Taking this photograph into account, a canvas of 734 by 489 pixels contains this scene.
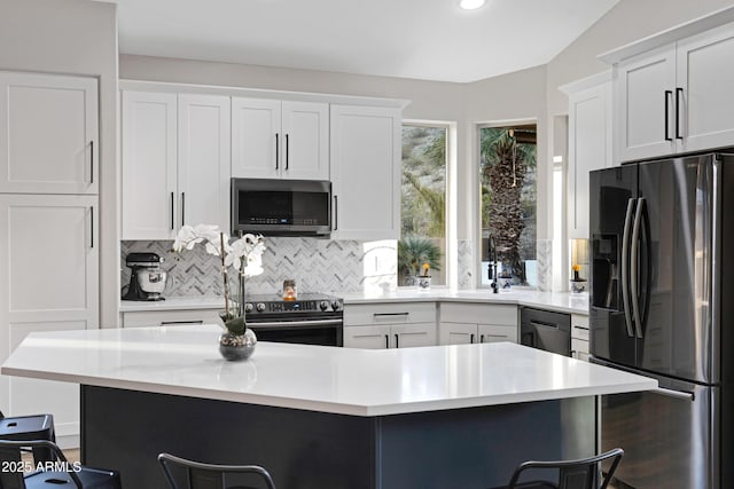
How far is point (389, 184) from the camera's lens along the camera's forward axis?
5.23 m

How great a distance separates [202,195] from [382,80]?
1822 millimetres

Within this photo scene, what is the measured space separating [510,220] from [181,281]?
8.90ft

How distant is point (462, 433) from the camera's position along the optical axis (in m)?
2.11

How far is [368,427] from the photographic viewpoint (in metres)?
2.04

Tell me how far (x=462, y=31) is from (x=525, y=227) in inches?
66.7

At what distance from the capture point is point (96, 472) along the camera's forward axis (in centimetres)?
220

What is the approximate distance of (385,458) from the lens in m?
2.00

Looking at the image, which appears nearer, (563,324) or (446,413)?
(446,413)

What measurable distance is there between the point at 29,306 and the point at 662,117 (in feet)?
12.4

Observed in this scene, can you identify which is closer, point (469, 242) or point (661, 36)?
point (661, 36)

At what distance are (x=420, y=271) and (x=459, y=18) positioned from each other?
6.82 ft

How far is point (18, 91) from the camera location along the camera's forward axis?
4.13 metres

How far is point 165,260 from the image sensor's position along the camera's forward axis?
5004mm

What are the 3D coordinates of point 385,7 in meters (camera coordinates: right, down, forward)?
(0.13, -1.61, 4.63)

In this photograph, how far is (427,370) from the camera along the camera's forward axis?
2332 millimetres

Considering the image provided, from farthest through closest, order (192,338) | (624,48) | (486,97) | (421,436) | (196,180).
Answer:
(486,97)
(196,180)
(624,48)
(192,338)
(421,436)

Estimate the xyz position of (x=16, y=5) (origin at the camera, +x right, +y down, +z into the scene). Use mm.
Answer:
(-2119, -1449, 4117)

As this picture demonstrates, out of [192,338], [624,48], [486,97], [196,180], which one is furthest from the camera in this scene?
[486,97]

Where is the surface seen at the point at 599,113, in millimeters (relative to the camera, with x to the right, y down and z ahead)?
(1563, -880, 4582)

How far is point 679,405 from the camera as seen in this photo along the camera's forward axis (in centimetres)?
315

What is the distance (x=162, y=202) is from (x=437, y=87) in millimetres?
2500

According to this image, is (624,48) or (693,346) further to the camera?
(624,48)
